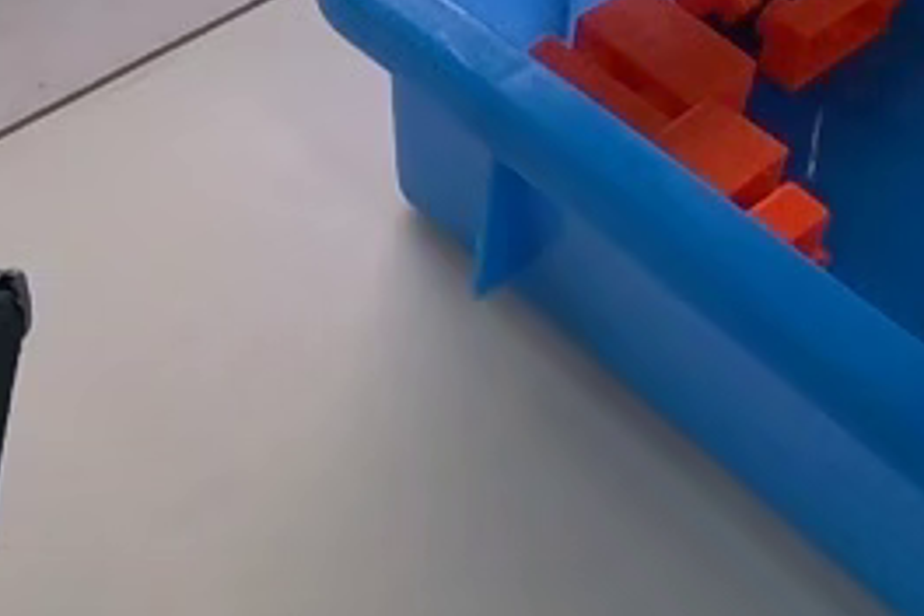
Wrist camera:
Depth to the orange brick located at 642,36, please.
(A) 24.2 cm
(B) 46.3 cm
A
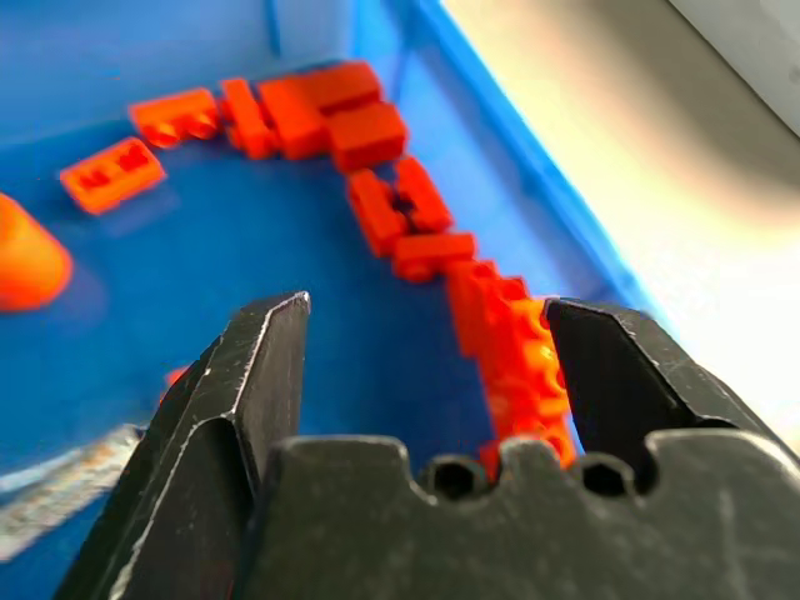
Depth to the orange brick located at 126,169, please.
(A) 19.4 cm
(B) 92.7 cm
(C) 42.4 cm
A
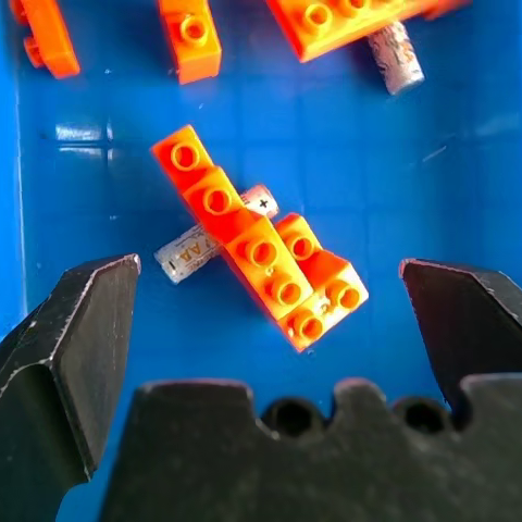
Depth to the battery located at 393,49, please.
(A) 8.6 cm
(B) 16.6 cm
B
